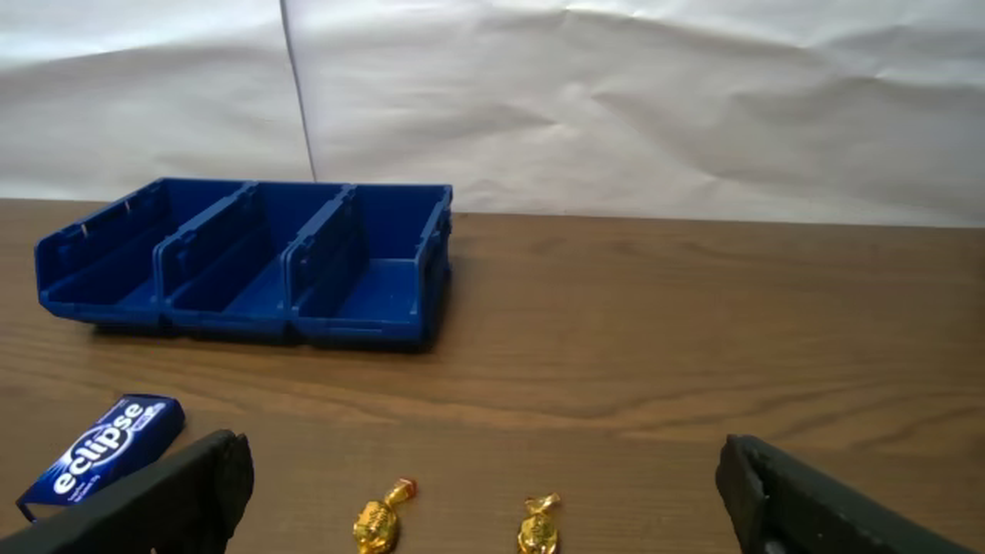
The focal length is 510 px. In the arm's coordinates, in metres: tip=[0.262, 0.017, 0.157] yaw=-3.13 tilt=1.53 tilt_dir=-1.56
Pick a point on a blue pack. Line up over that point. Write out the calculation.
Blue pack: pixel (99, 451)
Spot straight below the gripper: below the image
Offset right in the image ≈ -0.216 m
Offset up in the image ≈ 0.111 m
Image right, in the arm's axes = (cos(yaw), sin(yaw)) = (cos(-3.13), sin(-3.13)) = (-1.000, -0.012)
Image up, in the arm's axes = (-sin(yaw), cos(yaw)) = (0.012, -1.000)
Move = offset right × image right + offset up × image up = -0.216 × (-1.000, -0.012) + 0.111 × (0.012, -1.000) = (0.217, -0.108) m
New position = tip + move = (0.262, 0.017) + (0.217, -0.108) = (0.479, -0.091) m
Length of the move = √(0.217² + (-0.108)²) = 0.242 m
Lined up already (within 0.02 m)? 0.242 ≥ 0.02, so no
